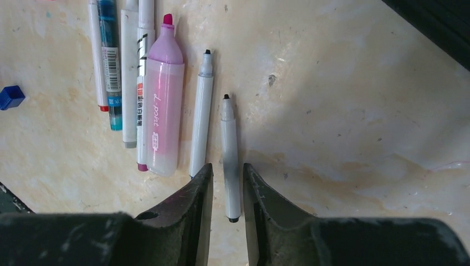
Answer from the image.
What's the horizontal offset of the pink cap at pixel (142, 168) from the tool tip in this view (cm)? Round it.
Just about 7 centimetres left.

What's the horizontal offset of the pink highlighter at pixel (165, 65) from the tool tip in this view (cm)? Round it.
Just about 4 centimetres left.

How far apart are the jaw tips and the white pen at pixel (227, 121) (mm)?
I estimate 29 millimetres.

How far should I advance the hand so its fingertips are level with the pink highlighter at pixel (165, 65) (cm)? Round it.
Looks like 4 centimetres.

